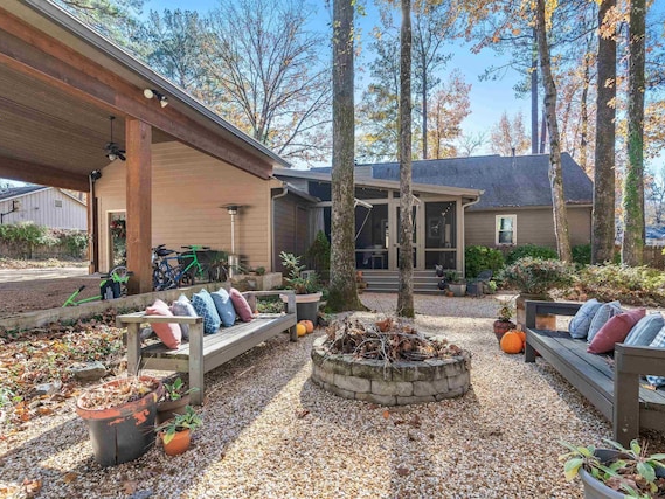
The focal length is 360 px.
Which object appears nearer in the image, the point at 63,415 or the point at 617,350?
the point at 617,350

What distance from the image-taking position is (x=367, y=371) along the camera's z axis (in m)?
2.82

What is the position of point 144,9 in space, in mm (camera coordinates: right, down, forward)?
(-6543, -8320, 12311)

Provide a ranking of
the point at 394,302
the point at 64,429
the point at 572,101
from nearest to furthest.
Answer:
the point at 64,429, the point at 394,302, the point at 572,101

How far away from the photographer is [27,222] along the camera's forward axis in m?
17.0

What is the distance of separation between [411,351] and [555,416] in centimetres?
109

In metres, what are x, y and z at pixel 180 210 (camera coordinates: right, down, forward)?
(-4.07, -1.03, 9.51)

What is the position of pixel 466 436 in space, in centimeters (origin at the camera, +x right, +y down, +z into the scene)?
(87, 121, 234)

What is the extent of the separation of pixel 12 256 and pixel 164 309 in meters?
18.8

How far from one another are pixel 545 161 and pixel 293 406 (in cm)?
1564

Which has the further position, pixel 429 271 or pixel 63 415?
pixel 429 271

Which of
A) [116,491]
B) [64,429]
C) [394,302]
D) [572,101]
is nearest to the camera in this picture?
[116,491]

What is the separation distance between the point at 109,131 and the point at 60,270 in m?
9.10

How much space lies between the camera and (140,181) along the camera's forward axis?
5224 mm

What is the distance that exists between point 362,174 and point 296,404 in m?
11.5

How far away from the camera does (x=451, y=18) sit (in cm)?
840

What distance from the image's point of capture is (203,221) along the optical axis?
367 inches

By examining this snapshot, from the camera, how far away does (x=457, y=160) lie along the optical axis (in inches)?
628

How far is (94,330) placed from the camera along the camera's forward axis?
424 centimetres

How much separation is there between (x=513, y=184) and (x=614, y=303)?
12.1 m

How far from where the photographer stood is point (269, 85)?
639 inches

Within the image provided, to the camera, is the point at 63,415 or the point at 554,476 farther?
the point at 63,415

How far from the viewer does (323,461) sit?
6.76 ft
